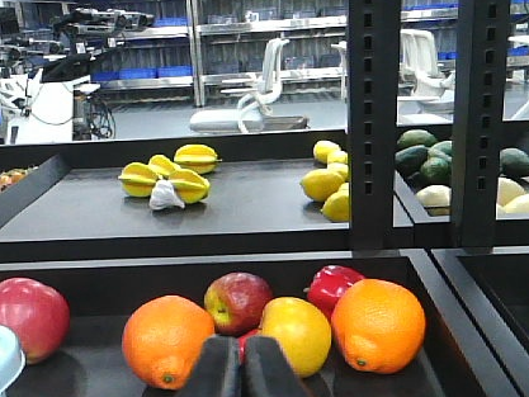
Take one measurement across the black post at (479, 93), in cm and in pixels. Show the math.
Actual size ≈ 5.5 cm
Endpoints: (455, 92), (502, 95)
Apparent size = √((502 - 455)² + (95 - 92)²) = 47 px
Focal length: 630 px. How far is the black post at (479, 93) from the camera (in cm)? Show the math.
Depth = focal length · actual size / apparent size = 630 · 5.5 / 47 = 73.7 cm
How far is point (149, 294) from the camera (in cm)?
79.4
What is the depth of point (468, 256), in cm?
75.1
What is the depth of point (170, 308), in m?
0.622
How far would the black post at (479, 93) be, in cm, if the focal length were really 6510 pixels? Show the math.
Depth = focal length · actual size / apparent size = 6510 · 5.5 / 47 = 761.8 cm
